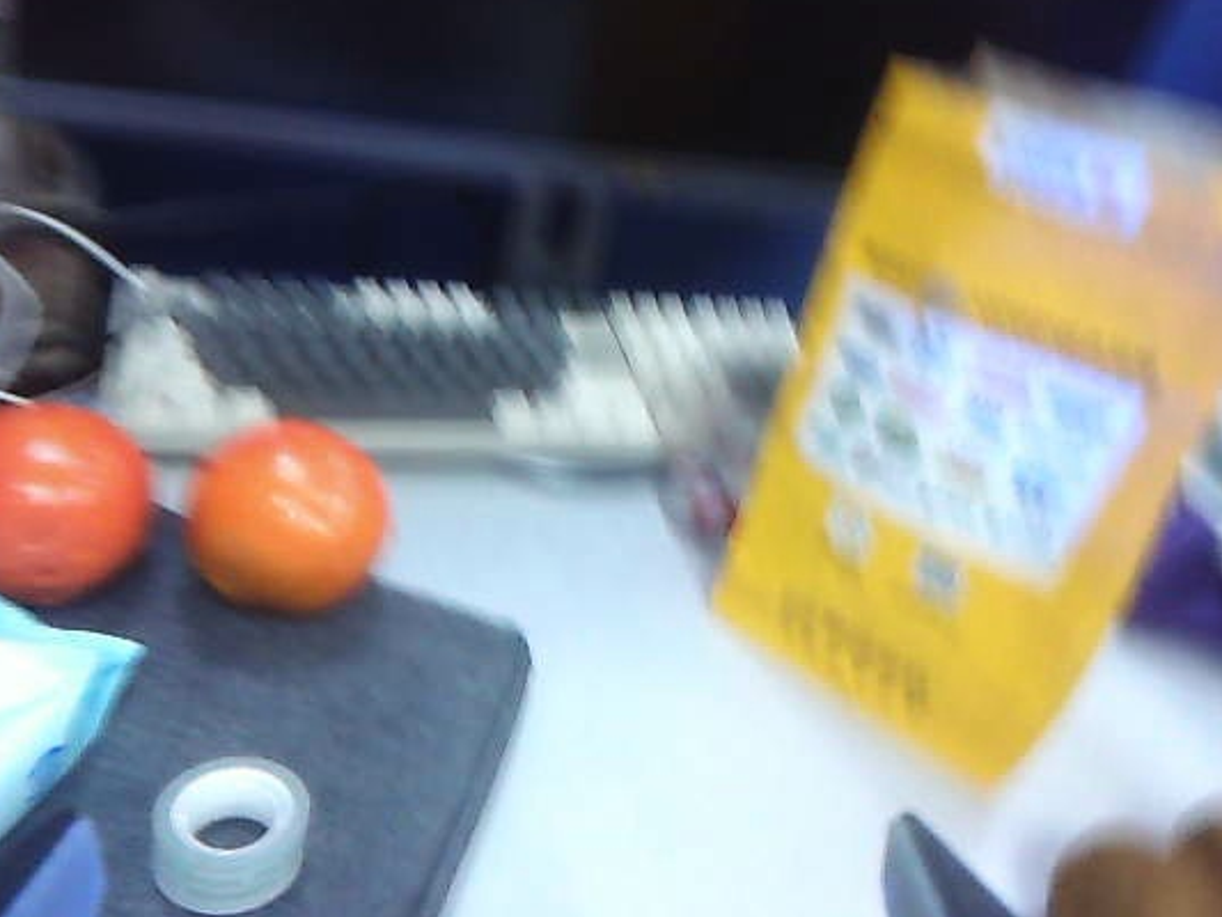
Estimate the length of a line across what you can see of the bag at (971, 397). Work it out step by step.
Real span ≈ 14.7 cm
Edges: (801, 335), (1178, 474)
Span in the image = √((1178 − 801)² + (474 − 335)²) = 402 px
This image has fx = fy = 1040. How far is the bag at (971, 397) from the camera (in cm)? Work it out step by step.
Depth = focal length × real span ÷ span in the image = 1040 × 14.7 ÷ 402 = 38.0 cm
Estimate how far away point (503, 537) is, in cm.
54.7
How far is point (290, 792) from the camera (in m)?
0.338
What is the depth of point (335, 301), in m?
0.626
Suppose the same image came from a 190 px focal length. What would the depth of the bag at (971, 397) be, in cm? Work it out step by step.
Depth = focal length × real span ÷ span in the image = 190 × 14.7 ÷ 402 = 6.9 cm
